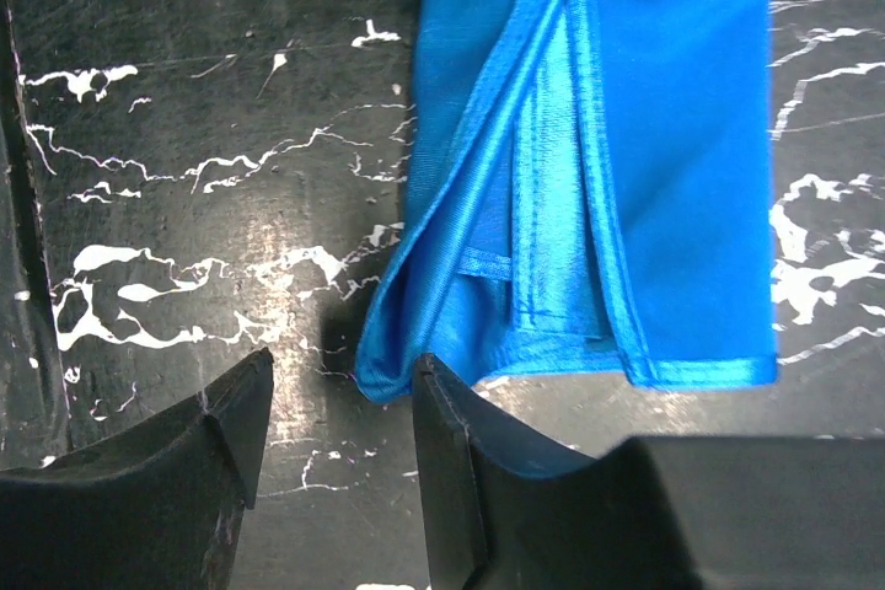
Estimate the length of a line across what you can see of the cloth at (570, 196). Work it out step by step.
Real size ≈ 11.6 cm
Edge pixels: (405, 200), (769, 192)
Size in the image = √((769 − 405)² + (200 − 192)²) = 364 px
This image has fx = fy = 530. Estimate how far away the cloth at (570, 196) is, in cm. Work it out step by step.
Distance = focal length × real size / size in the image = 530 × 11.6 / 364 = 16.9 cm
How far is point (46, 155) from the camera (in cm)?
19.7
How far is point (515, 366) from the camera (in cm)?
19.3
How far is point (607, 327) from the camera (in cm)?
18.0
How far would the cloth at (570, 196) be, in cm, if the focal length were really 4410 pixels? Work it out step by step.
Distance = focal length × real size / size in the image = 4410 × 11.6 / 364 = 140.5 cm
